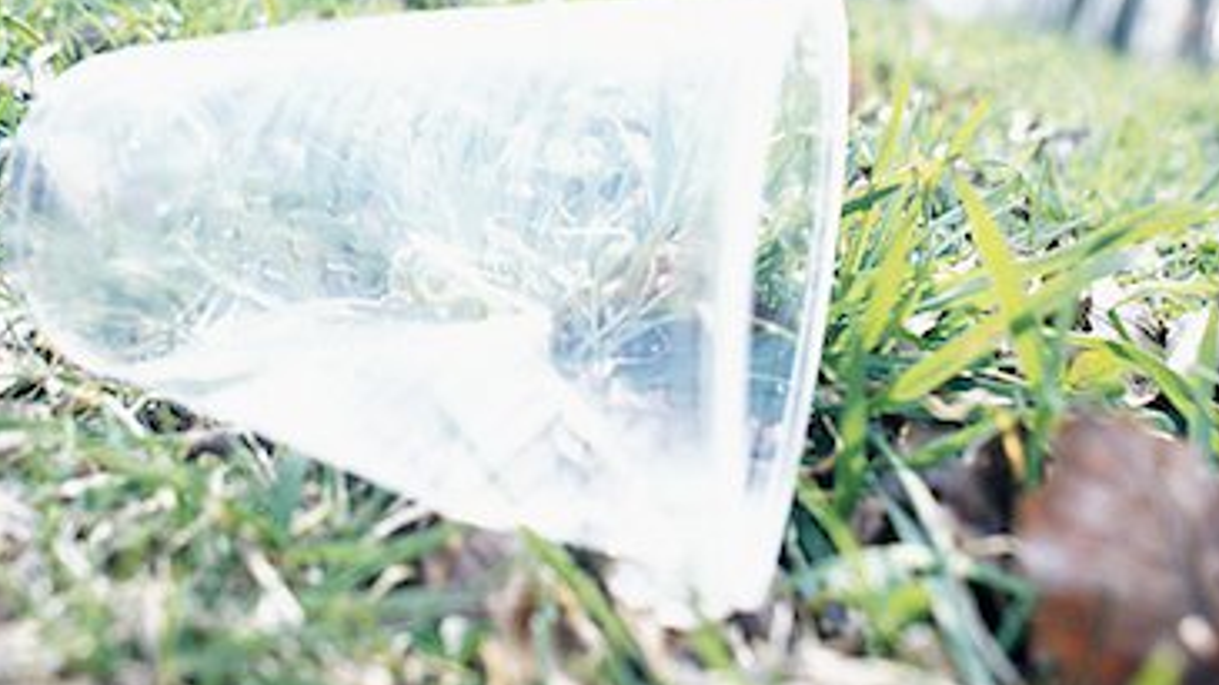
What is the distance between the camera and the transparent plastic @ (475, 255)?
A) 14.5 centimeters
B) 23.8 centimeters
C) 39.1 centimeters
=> B
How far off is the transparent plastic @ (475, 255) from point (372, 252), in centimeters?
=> 1.5 centimeters.
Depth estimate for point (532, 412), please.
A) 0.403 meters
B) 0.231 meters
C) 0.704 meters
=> B
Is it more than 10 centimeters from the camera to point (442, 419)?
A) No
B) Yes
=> B
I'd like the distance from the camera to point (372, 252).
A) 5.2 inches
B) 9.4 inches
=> B
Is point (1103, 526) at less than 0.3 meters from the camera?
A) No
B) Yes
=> B
